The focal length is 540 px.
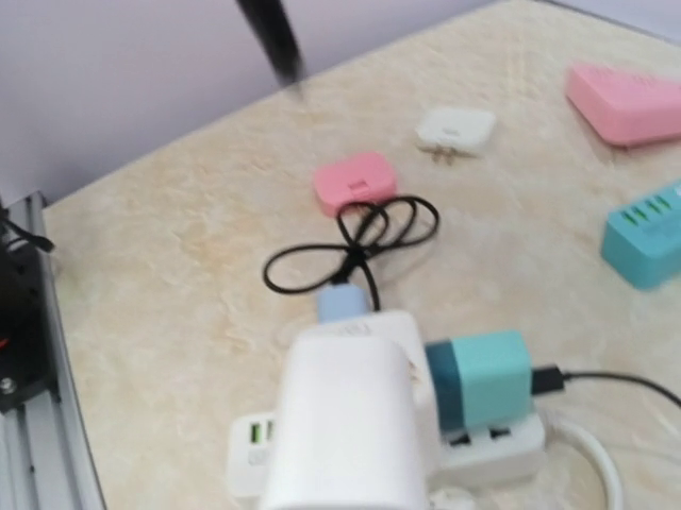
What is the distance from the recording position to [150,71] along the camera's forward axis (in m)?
0.588

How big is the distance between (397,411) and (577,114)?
0.474m

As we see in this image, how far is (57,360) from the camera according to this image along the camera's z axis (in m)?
0.386

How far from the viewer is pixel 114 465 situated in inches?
12.24

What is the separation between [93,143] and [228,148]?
17.7 centimetres

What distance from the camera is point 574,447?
262mm

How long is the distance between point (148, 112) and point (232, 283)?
31.5 centimetres

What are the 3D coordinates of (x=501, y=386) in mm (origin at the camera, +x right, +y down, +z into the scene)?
(73, 58, 230)

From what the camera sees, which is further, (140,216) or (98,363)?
(140,216)

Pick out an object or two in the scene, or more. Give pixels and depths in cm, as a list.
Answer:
- mat [181,329]: 38.5 cm

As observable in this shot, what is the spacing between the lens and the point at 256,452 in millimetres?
267

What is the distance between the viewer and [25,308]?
0.413 meters

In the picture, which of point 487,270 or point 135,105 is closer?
point 487,270

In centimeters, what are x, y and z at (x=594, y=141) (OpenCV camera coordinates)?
(22.6, -9.9, 44.3)

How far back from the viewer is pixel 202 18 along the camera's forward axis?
584 millimetres

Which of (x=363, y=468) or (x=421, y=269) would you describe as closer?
(x=363, y=468)

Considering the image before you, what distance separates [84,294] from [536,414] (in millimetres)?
367

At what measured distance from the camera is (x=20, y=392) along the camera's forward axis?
0.357 meters
